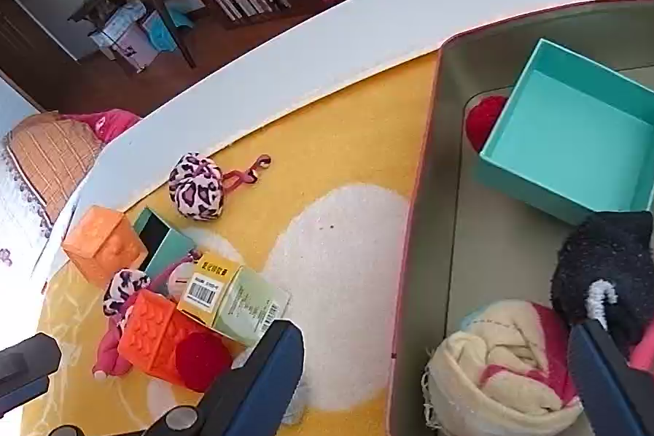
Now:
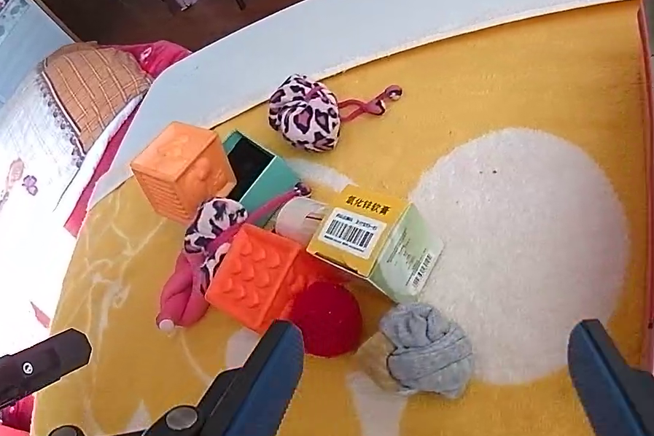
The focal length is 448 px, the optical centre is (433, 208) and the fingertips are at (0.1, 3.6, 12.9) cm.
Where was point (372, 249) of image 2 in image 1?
[214, 305]
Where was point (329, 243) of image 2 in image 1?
[190, 301]
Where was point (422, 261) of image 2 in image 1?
[268, 311]
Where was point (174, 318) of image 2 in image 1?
[106, 370]
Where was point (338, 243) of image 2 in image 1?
[195, 301]
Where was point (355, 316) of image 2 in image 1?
[223, 358]
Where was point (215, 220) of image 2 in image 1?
[122, 287]
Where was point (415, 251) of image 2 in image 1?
[258, 303]
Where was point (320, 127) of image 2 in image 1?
[202, 200]
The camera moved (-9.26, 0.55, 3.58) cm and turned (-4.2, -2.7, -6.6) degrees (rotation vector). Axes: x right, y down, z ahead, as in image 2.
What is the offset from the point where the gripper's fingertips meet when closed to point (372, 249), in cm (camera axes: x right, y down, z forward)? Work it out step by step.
Match in image 1: (214, 305)
Lens distortion: too large to triangulate
Depth by eye ~ 20.8 cm
Right of the camera = (x - centre x) * depth / focal length = (372 - 433) * 20.8 / 448 = -2.8 cm
Down from the camera = (y - centre y) * depth / focal length = (249 - 208) * 20.8 / 448 = 1.9 cm
From the fingertips = (right, down, depth) - fingertips = (-2.8, 1.9, 20.8) - (0.1, 3.6, 12.9) = (-2.9, -1.7, 7.9) cm
Between the fingers? no
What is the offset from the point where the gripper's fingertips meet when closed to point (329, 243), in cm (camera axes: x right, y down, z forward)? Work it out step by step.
Match in image 1: (190, 301)
Lens distortion: too large to triangulate
Depth by eye ~ 22.0 cm
Right of the camera = (x - centre x) * depth / focal length = (329 - 433) * 22.0 / 448 = -5.1 cm
Down from the camera = (y - centre y) * depth / focal length = (243 - 208) * 22.0 / 448 = 1.7 cm
From the fingertips = (right, down, depth) - fingertips = (-5.1, 1.7, 22.0) - (0.1, 3.6, 12.9) = (-5.2, -1.9, 9.1) cm
Between the fingers? no
